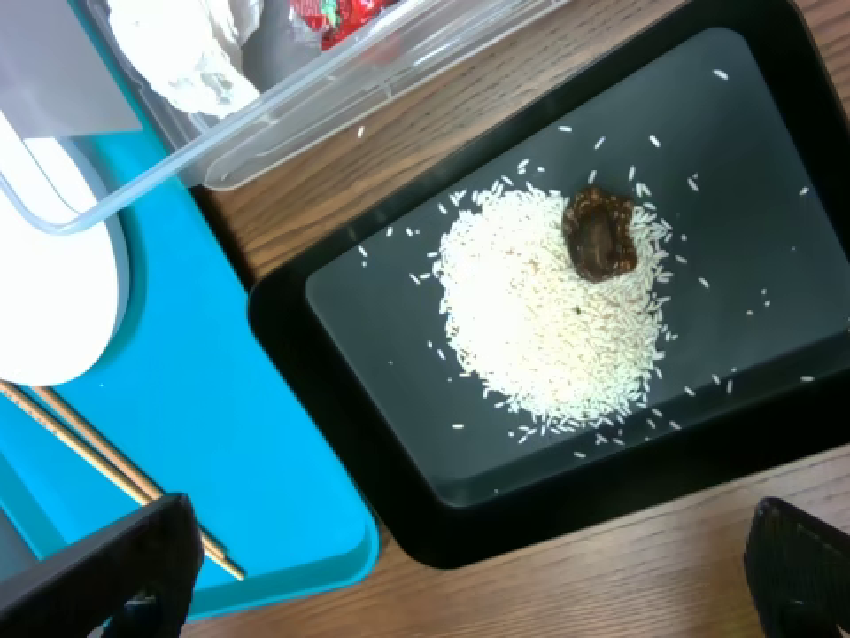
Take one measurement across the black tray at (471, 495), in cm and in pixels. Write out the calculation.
Actual span: about 19.4 cm
Edges: (505, 123), (669, 496)
Span in pixels = sqrt((669 - 505)^2 + (496 - 123)^2) = 407 px
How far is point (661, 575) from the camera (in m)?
0.33
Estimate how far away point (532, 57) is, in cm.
25.5
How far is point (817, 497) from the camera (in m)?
0.29
